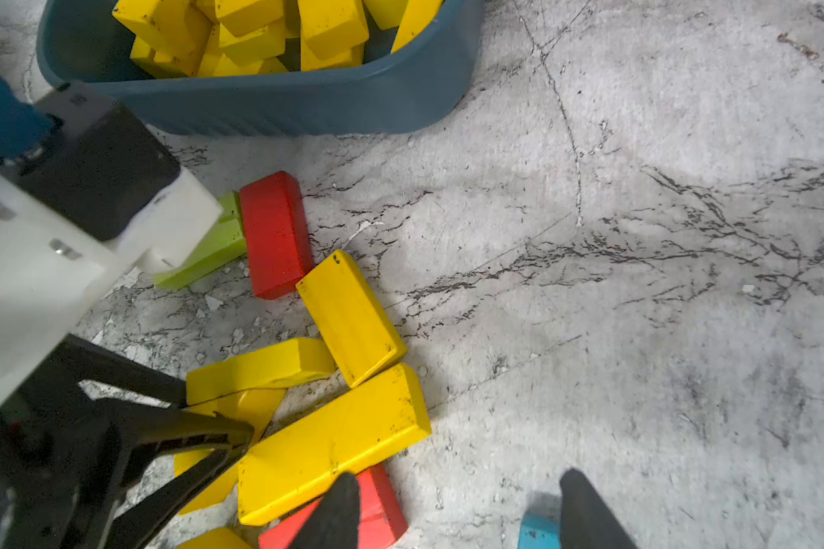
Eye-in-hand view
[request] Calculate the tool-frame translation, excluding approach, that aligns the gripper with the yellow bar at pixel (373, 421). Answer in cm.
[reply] 4.0 left, 5.5 down
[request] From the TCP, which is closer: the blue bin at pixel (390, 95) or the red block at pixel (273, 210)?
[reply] blue bin
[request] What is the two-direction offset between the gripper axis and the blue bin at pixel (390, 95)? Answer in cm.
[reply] 3.2 left, 6.6 up
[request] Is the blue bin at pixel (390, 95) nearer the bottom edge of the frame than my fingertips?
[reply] no
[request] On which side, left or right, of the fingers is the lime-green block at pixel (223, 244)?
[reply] left
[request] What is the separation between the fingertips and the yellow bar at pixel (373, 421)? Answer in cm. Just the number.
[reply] 10.1
